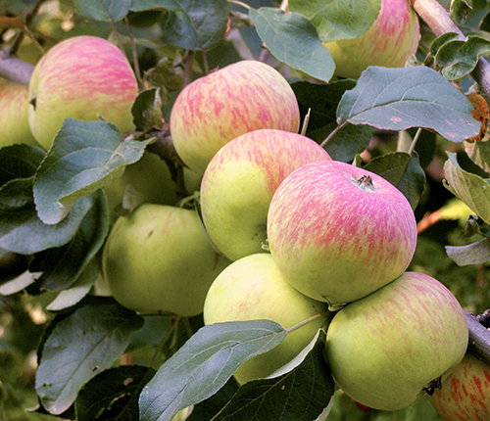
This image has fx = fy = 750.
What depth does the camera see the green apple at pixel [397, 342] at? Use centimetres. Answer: 36.3 centimetres
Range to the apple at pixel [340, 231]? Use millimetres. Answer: 362 millimetres
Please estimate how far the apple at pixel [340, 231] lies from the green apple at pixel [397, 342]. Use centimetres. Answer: 6.0 centimetres
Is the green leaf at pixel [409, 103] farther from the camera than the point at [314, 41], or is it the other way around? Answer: the point at [314, 41]
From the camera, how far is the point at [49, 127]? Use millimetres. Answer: 544 millimetres
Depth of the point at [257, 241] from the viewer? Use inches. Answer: 17.2 inches
